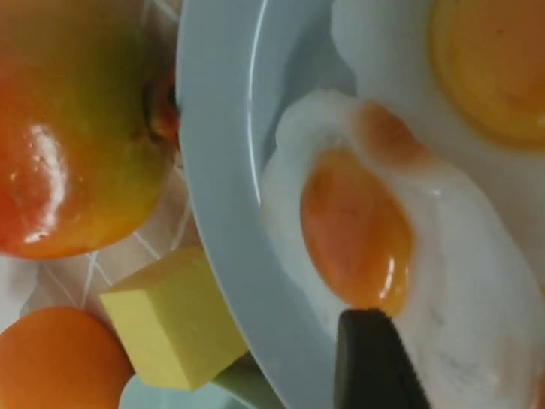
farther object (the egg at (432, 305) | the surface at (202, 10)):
surface at (202, 10)
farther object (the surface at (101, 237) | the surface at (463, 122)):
surface at (101, 237)
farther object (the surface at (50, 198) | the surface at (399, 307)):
surface at (50, 198)
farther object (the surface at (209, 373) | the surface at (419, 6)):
surface at (209, 373)
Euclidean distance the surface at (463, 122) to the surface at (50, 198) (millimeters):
97
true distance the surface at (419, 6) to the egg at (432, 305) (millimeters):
52
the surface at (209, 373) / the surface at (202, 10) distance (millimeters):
108
